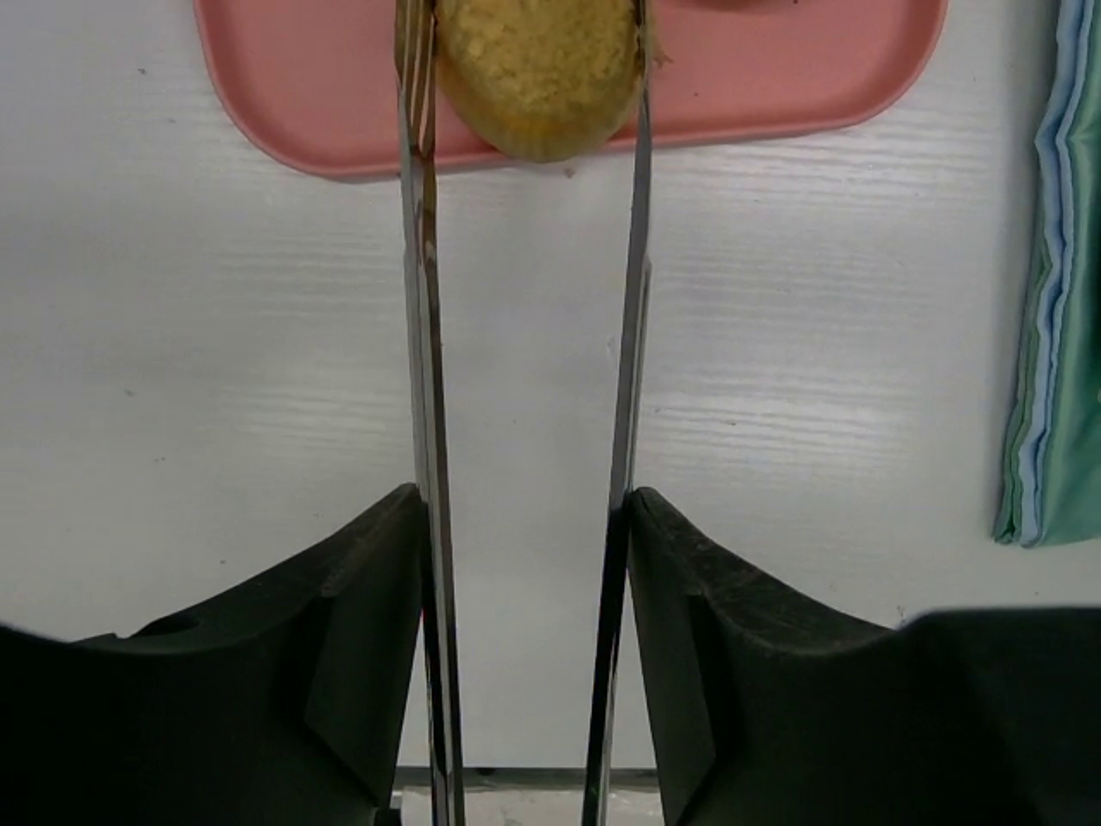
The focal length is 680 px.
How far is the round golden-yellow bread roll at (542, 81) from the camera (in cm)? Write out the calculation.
Real size ≈ 5.3 cm
Edge pixels: (437, 81), (640, 81)
Size in the image = 640 − 437 = 203 px
Depth = focal length × real size ÷ size in the image = 680 × 5.3 ÷ 203 = 17.8 cm
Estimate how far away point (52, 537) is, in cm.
24.3
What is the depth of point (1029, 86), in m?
0.22
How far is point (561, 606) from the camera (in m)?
0.27
